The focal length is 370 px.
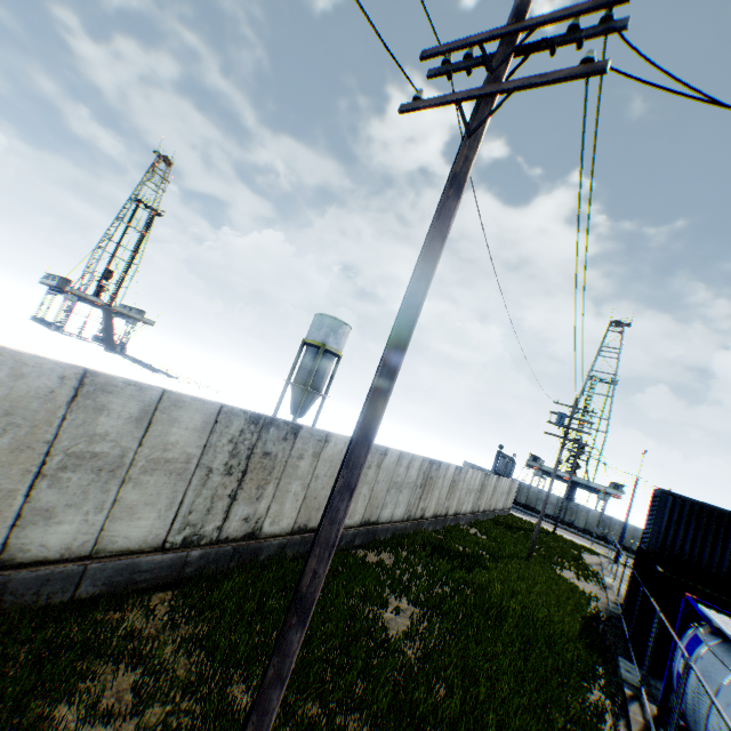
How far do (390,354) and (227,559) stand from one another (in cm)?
722

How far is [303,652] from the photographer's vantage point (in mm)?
6664

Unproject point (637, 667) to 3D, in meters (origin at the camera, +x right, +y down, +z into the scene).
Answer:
(8.65, 9.60, 11.61)

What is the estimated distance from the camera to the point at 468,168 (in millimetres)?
4094

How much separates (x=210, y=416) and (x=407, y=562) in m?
9.53

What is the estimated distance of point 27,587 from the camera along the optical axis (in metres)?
5.34

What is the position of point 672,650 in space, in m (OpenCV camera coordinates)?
(7.83, 7.27, 9.33)

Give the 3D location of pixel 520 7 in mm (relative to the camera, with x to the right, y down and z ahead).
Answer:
(1846, -4271, 4359)

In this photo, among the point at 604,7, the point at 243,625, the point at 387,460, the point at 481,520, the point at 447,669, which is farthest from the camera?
the point at 481,520

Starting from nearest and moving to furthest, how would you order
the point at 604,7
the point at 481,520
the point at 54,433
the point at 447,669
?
the point at 604,7
the point at 54,433
the point at 447,669
the point at 481,520

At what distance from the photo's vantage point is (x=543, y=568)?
19.3 metres

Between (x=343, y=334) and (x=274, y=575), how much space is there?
98.0 feet

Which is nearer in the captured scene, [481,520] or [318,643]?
[318,643]

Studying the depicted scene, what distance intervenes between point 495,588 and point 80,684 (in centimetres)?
1275

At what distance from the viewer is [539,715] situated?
7434 millimetres

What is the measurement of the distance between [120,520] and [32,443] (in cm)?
200

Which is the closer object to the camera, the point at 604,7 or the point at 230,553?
the point at 604,7

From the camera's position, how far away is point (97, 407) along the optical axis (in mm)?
5574

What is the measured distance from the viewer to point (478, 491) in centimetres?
2542

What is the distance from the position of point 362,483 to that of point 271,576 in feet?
14.9

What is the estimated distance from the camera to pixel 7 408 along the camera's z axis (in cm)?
475

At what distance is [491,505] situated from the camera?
3005cm

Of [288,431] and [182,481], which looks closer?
[182,481]
